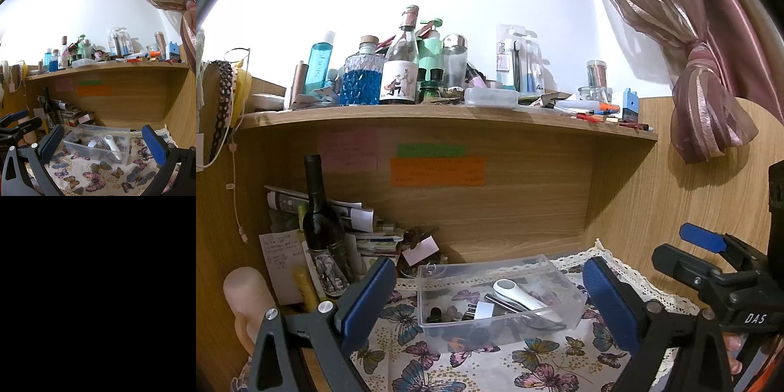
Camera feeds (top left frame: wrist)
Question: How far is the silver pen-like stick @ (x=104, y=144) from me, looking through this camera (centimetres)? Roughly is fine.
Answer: 39 cm

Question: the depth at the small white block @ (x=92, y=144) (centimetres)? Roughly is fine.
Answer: 36 cm

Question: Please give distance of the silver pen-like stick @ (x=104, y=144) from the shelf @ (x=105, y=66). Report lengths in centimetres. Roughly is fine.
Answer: 34 cm

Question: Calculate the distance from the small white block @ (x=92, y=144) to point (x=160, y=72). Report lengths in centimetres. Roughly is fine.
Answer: 49 cm

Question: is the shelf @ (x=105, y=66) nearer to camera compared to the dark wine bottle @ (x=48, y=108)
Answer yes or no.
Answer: Yes

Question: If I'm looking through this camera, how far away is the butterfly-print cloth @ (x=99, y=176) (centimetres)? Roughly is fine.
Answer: 23 cm

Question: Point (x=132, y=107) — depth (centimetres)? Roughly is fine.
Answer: 49 cm

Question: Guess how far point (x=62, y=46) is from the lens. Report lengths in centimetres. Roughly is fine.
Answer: 36 cm

